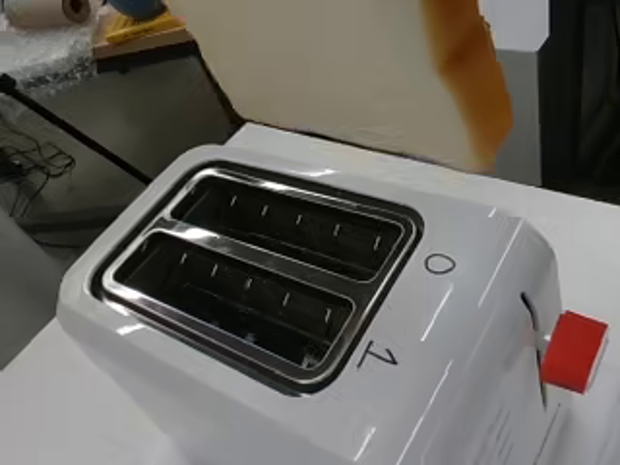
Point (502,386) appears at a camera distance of 246 millimeters.
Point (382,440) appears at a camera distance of 216 millimeters.
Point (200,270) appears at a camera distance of 327 millimeters.
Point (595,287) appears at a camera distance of 497 millimeters.
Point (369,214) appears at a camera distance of 297 millimeters.
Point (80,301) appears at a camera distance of 311 millimeters.
